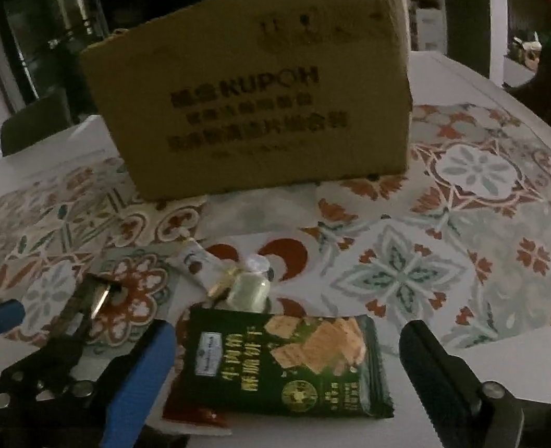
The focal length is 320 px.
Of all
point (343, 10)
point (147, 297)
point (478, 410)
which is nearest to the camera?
point (478, 410)

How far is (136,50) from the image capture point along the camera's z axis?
179mm

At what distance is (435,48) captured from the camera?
2.703 metres

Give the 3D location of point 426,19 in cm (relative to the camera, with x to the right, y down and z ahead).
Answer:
(150.5, -210.1, 252.8)

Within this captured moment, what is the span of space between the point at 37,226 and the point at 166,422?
0.318 meters

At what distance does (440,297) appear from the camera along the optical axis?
150 millimetres

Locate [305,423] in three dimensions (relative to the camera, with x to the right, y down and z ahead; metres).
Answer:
(0.012, 0.086, 0.119)

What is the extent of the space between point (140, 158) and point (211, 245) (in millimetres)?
98

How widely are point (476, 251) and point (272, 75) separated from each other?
0.543 feet

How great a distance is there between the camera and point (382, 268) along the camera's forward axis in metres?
0.174

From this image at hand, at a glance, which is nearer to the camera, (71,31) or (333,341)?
(333,341)

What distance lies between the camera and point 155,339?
9.5 cm

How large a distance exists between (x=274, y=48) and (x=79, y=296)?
20.8cm

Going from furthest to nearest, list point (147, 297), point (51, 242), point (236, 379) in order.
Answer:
point (51, 242), point (147, 297), point (236, 379)

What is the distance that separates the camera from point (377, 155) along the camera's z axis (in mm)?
223

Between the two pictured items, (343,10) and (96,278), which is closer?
(343,10)

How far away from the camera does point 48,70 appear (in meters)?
1.357

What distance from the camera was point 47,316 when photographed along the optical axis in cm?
19.8

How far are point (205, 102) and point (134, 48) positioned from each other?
0.212 ft

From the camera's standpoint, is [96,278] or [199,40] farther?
[96,278]

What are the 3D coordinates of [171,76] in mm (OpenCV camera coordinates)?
(-71, -99, 193)

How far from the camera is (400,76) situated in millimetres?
179

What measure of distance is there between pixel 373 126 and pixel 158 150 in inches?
6.35
